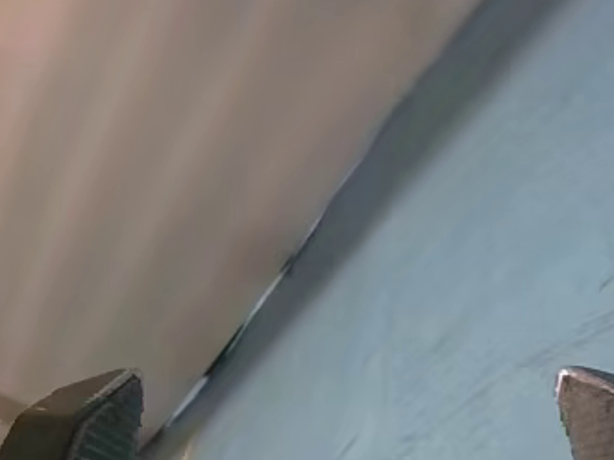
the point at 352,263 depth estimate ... 59.1 cm
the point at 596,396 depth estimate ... 9.4 cm
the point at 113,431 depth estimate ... 8.7 cm
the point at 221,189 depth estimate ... 78.0 cm
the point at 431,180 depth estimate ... 50.6 cm
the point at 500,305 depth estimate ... 32.8 cm
